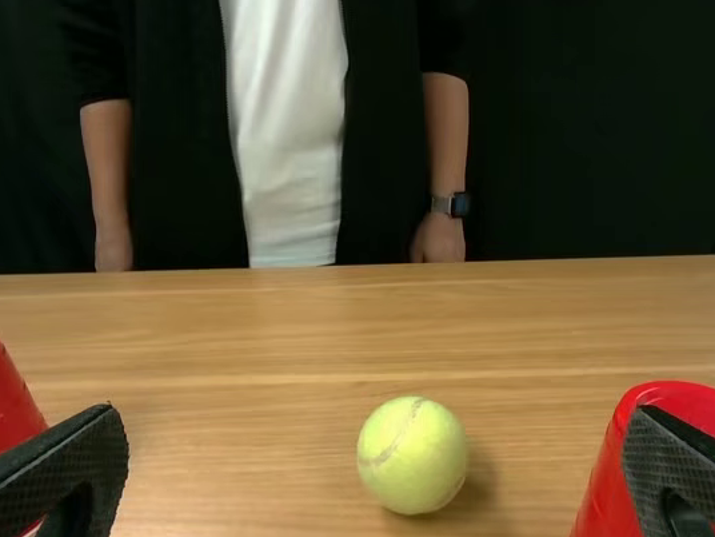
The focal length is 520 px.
<question>How wide is the yellow-green ball at column 412, row 456 from the gripper's point of view?</question>
<answer>My estimate is 64 millimetres.</answer>
<question>Depth estimate for the yellow-green ball at column 412, row 456, please.</question>
<answer>279 millimetres or so.</answer>
